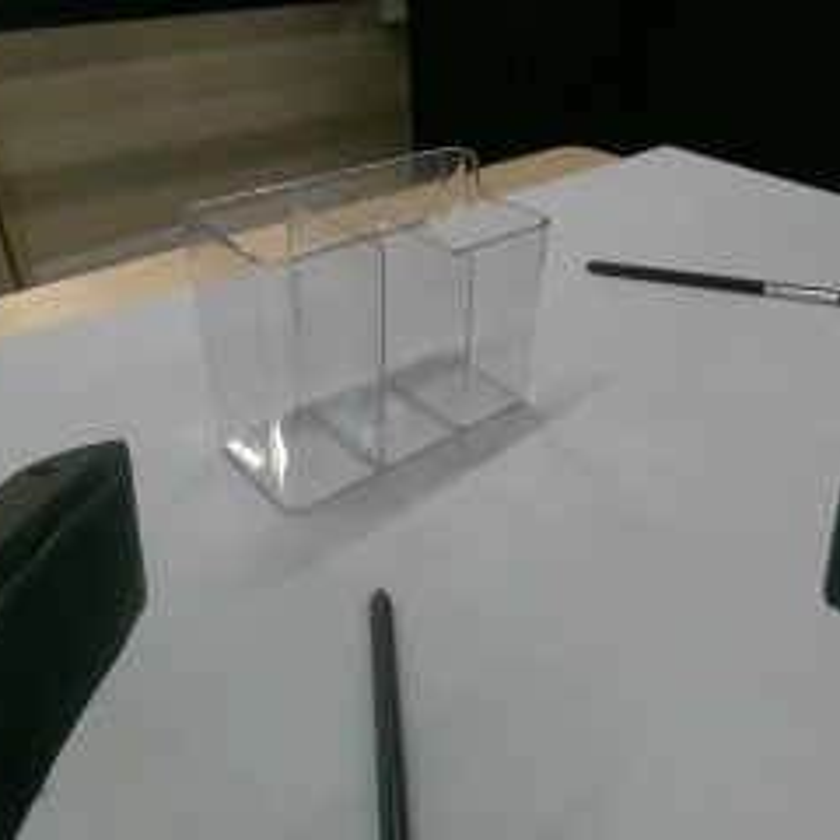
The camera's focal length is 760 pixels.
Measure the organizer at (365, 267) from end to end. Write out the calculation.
Physical size ≈ 13.3 cm
Edge pixels: (207, 365), (538, 292)
Size in the image = √((538 - 207)² + (365 - 292)²) = 339 px
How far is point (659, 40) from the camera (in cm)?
120.1
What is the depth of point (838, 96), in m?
1.011
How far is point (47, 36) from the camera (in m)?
1.271
